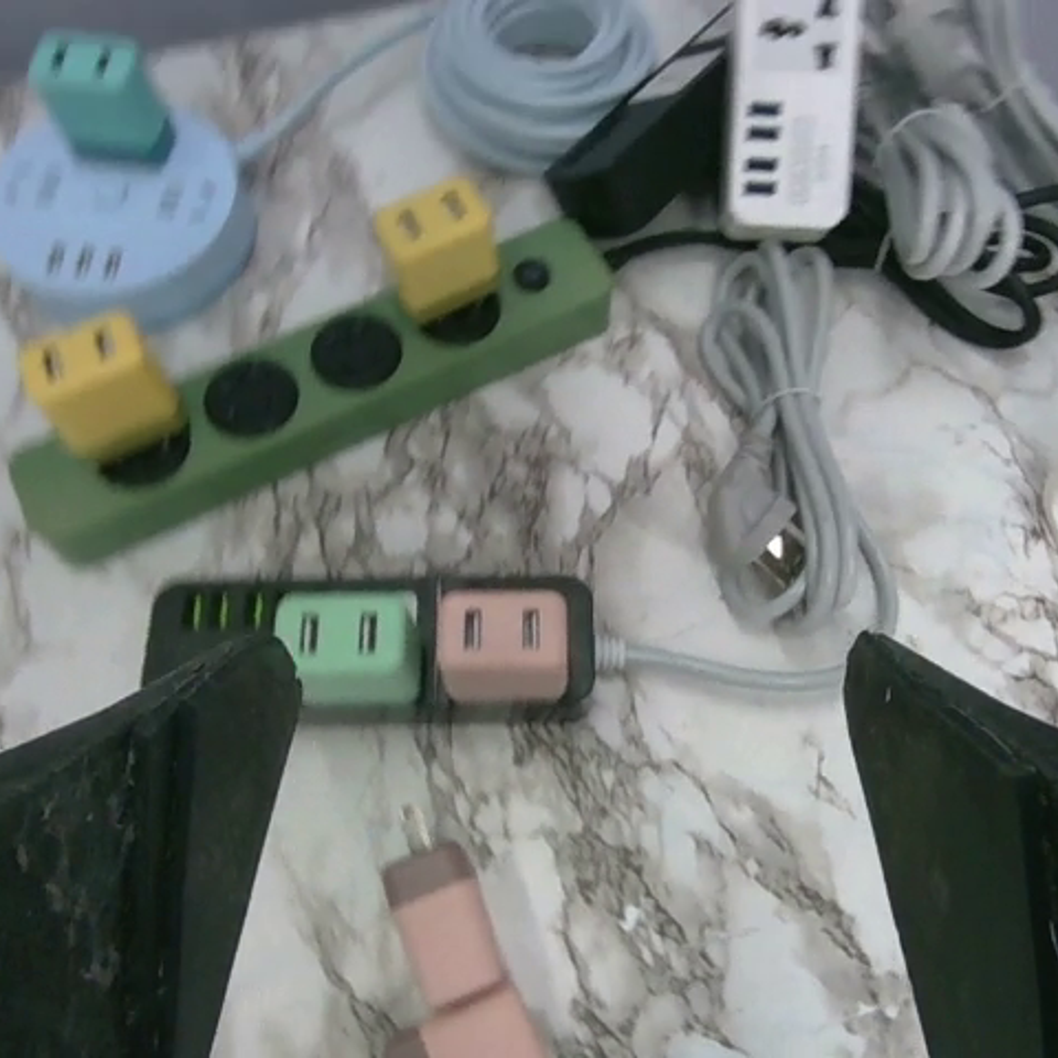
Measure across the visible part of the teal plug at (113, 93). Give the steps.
Real size ≈ 4.2 cm
Opposite edges: (55, 119), (148, 79)
Size in pixels = sqrt((148 - 55)^2 + (119 - 79)^2) = 101 px
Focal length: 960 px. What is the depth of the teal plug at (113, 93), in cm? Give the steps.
Depth = focal length * real size / size in pixels = 960 * 4.2 / 101 = 39.9 cm
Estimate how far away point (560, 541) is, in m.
0.392
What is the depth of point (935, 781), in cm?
10.9
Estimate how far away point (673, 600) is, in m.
0.384
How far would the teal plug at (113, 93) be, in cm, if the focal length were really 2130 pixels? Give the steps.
Depth = focal length * real size / size in pixels = 2130 * 4.2 / 101 = 88.6 cm
